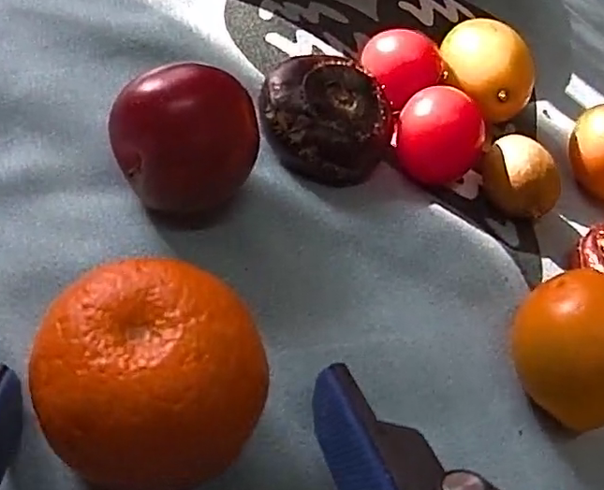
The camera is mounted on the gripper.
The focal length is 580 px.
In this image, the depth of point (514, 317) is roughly 16.5 centimetres.
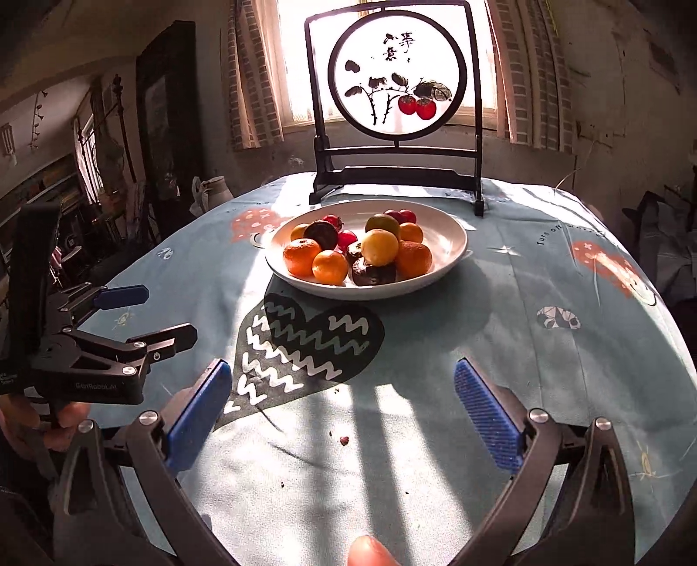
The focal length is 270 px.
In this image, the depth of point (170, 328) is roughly 14.6 centimetres.
